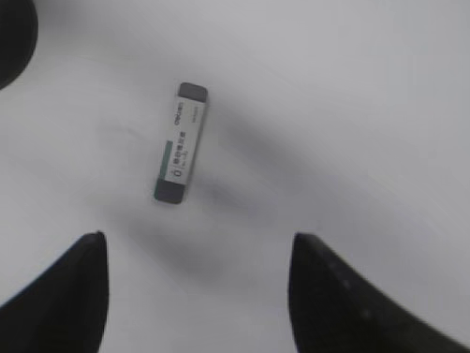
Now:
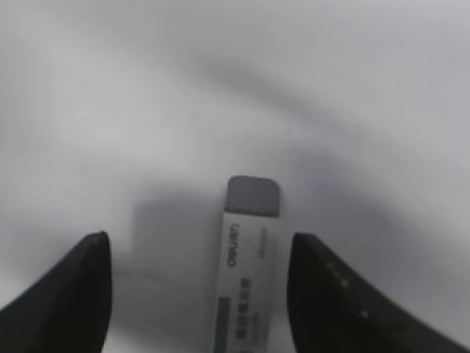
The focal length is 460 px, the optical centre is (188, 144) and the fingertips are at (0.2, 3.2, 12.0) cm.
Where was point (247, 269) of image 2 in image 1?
[184, 128]
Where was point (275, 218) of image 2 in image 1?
[203, 102]
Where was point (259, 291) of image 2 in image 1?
[189, 140]
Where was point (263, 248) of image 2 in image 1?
[194, 117]
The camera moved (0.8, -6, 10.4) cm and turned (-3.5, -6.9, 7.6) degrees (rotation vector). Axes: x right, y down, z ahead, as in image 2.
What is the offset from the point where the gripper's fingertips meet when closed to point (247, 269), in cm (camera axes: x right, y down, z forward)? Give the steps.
Same point in image 1: (184, 128)
Lens distortion: small
With the camera's turn undone = (184, 128) rotated by (3.5, 6.9, -7.6) degrees = (236, 97)
Parallax in y = 97 − 269 = -172 px
Pixels from centre = 97 − 144 = -47 px
Depth = (focal length × move down − pixels from centre × move ahead) ÷ parallax = (460 × (-6) − (-47) × 10.4) ÷ (-172) = (-2760 − (-488.8)) ÷ (-172) = -2271.2 ÷ (-172) = 13.2 cm
Right of the camera = (x − centre x) × depth ÷ focal length = (247 − 188) × 13.2 ÷ 460 = 1.7 cm
Down from the camera = (y − centre y) × depth ÷ focal length = (269 − 144) × 13.2 ÷ 460 = 3.6 cm
From the fingertips = (right, down, depth) − fingertips = (1.7, 3.6, 13.2) − (0.2, 3.2, 12.0) = (1.5, 0.4, 1.2) cm
Between the fingers? maybe
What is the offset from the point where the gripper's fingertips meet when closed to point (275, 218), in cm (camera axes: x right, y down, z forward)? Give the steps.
Same point in image 1: (203, 102)
Lens distortion: small
With the camera's turn undone = (203, 102) rotated by (3.5, 6.9, -7.6) degrees = (251, 68)
Parallax in y = 68 − 218 = -150 px
Pixels from centre = 68 − 144 = -76 px
Depth = (focal length × move down − pixels from centre × move ahead) ÷ parallax = (460 × (-6) − (-76) × 10.4) ÷ (-150) = (-2760 − (-790.4)) ÷ (-150) = -1969.6 ÷ (-150) = 13.1 cm
Right of the camera = (x − centre x) × depth ÷ focal length = (275 − 188) × 13.1 ÷ 460 = 2.5 cm
Down from the camera = (y − centre y) × depth ÷ focal length = (218 − 144) × 13.1 ÷ 460 = 2.1 cm
From the fingertips = (right, down, depth) − fingertips = (2.5, 2.1, 13.1) − (0.2, 3.2, 12.0) = (2.3, -1.1, 1.1) cm
Between the fingers? maybe
